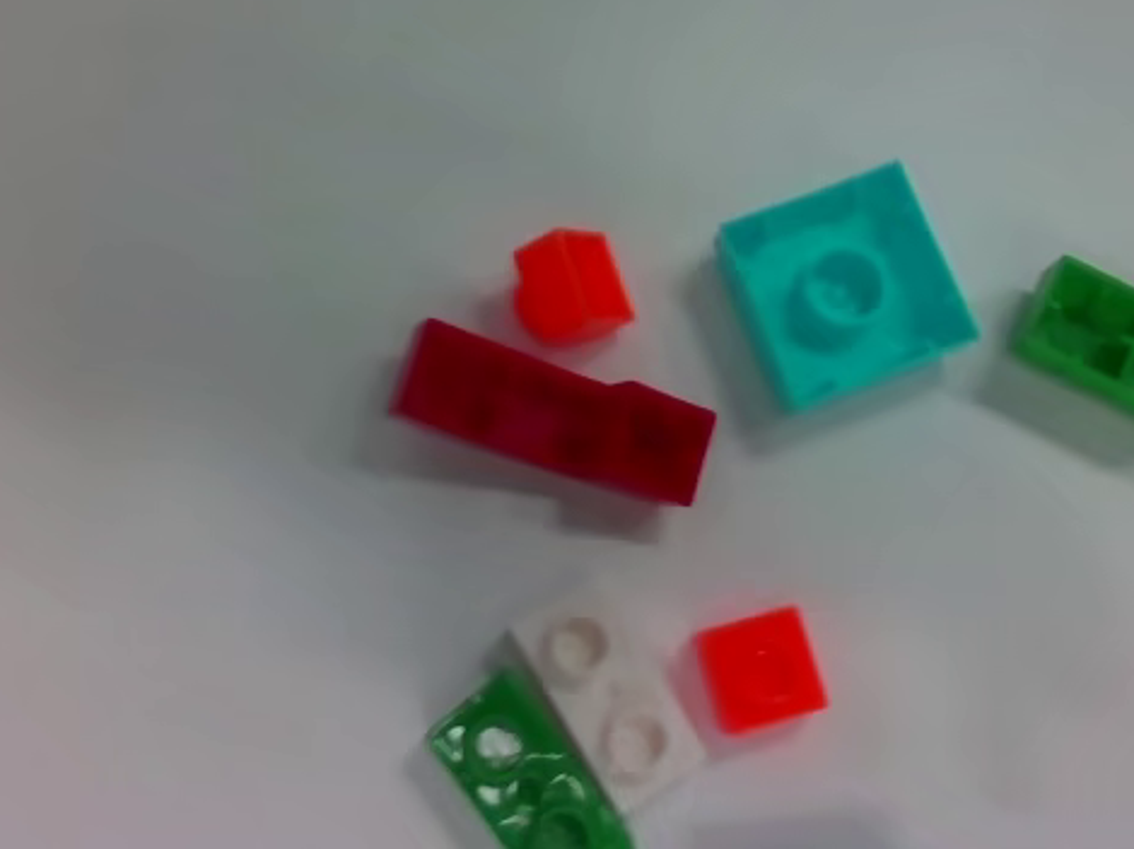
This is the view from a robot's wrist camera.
The breadth of the teal square block at (840, 280) is about 3.3 centimeters.
The dark red bar at (626, 437) measures 1.6 centimeters across.
The z-distance from the camera to the green block at (1091, 329) is 23.5 centimeters.
The physical width of the white block at (616, 703) comes out to 1.6 centimeters.
The range from the camera to the dark red bar at (626, 437) is 22.6 centimeters.
Physically, the dark red bar at (626, 437) is about 4.8 centimeters in length.
The distance from the white block at (616, 703) to the dark red bar at (626, 437) is 3.9 centimeters.
